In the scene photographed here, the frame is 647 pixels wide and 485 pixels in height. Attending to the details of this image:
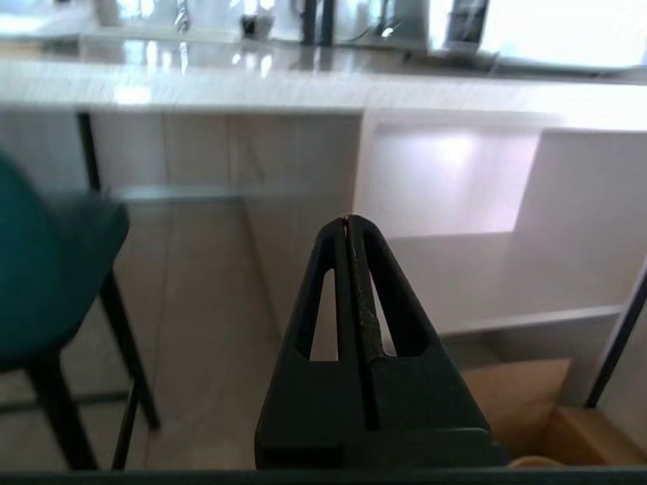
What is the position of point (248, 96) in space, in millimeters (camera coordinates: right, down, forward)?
(-82, -161, 476)

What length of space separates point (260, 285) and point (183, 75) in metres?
1.32

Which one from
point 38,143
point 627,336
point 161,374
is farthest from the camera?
point 38,143

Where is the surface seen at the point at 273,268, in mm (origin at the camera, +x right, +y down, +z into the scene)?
(-152, 81, 1348)

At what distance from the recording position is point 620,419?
89.1 cm

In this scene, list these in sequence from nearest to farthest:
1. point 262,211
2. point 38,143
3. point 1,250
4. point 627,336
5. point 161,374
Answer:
point 1,250 < point 627,336 < point 161,374 < point 262,211 < point 38,143

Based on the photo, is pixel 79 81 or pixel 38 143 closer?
pixel 79 81

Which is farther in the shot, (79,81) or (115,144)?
(115,144)

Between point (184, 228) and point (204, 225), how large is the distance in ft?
0.33

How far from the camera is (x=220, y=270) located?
1.81 m

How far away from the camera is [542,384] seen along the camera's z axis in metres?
0.87

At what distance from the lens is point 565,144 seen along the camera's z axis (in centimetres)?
95.5

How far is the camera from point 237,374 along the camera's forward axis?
50.00 inches

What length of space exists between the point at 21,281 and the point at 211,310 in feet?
3.71

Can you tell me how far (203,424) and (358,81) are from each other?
0.95 meters

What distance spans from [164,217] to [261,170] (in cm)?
98.5

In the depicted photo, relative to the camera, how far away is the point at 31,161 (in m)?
2.00

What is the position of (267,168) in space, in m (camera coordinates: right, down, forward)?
(-0.167, -0.227, 1.320)

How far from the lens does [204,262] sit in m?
1.86

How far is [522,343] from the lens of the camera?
1126mm

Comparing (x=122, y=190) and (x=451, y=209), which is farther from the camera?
(x=122, y=190)

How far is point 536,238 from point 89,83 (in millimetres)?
981

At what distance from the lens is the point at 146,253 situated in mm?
1877
